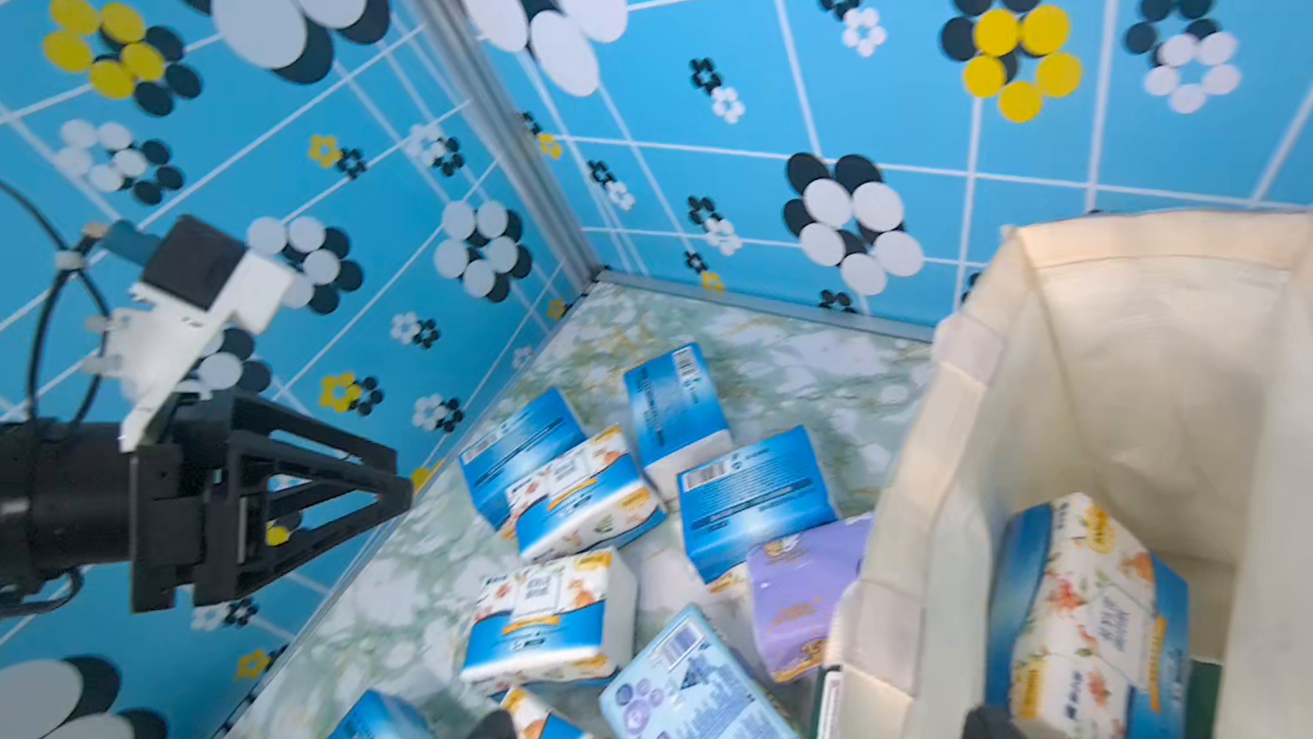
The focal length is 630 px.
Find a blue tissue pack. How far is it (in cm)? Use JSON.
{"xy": [754, 497], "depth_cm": 55.5}
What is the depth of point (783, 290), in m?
0.791
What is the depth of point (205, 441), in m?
0.288
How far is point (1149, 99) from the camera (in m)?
0.460
